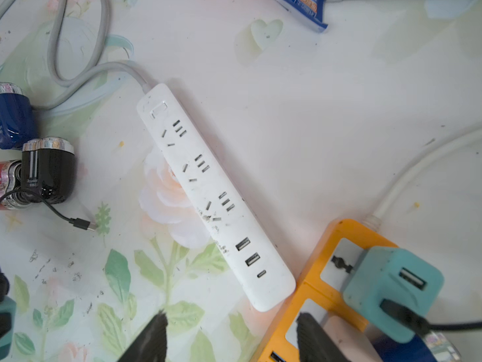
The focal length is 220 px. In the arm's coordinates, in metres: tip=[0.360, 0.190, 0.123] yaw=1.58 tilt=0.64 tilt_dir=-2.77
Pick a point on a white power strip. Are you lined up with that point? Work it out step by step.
White power strip: pixel (251, 256)
Spot straight below the gripper: (261, 278)
Offset right in the image ≈ -0.007 m
Offset up in the image ≈ 0.016 m
Image right, in the arm's axes = (cos(yaw), sin(yaw)) = (cos(1.58), sin(1.58)) = (-0.009, 1.000)
Image up, in the arm's axes = (-sin(yaw), cos(yaw)) = (-1.000, -0.009)
Move = offset right * image right + offset up * image up = -0.007 * (-0.009, 1.000) + 0.016 * (-1.000, -0.009) = (-0.016, -0.007) m
New position = tip + move = (0.360, 0.190) + (-0.016, -0.007) = (0.344, 0.183) m
Distance to move = sqrt((-0.016)^2 + (-0.007)^2) = 0.017 m
Lined up (within 0.02 m)? 0.017 < 0.02, so yes
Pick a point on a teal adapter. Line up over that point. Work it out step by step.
Teal adapter: pixel (392, 275)
Spot straight below the gripper: (261, 278)
Offset right in the image ≈ 0.075 m
Offset up in the image ≈ 0.015 m
Image right, in the arm's axes = (cos(yaw), sin(yaw)) = (cos(1.58), sin(1.58)) = (-0.009, 1.000)
Image up, in the arm's axes = (-sin(yaw), cos(yaw)) = (-1.000, -0.009)
Move = offset right * image right + offset up * image up = 0.075 * (-0.009, 1.000) + 0.015 * (-1.000, -0.009) = (-0.016, 0.075) m
New position = tip + move = (0.360, 0.190) + (-0.016, 0.075) = (0.344, 0.265) m
Distance to move = sqrt((-0.016)^2 + 0.075^2) = 0.077 m
Already lined up (within 0.02 m)? 0.077 >= 0.02, so no
